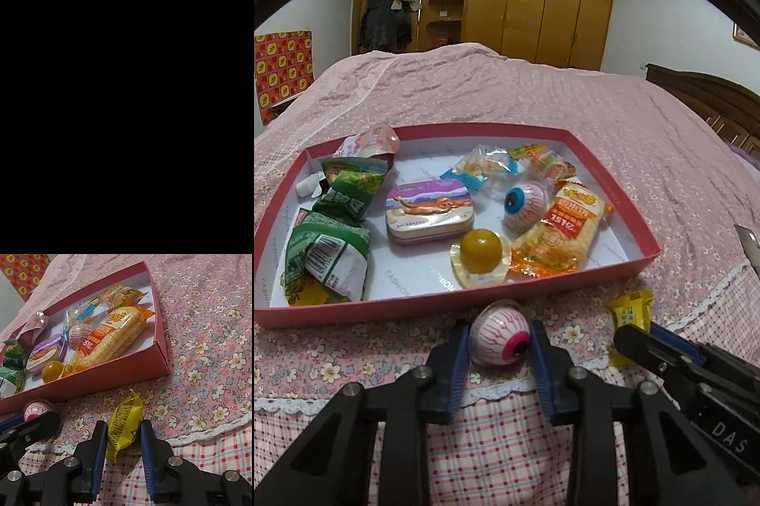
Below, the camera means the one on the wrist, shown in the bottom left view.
the yellow packet at pixel [125, 422] longest dimension:
46 millimetres
the yellow packet at pixel [125, 422] span across:
18 millimetres
camera range to the yellow packet at pixel [125, 422]:
112 millimetres
sensor-to-tray at pixel [160, 344] distance:
121 millimetres
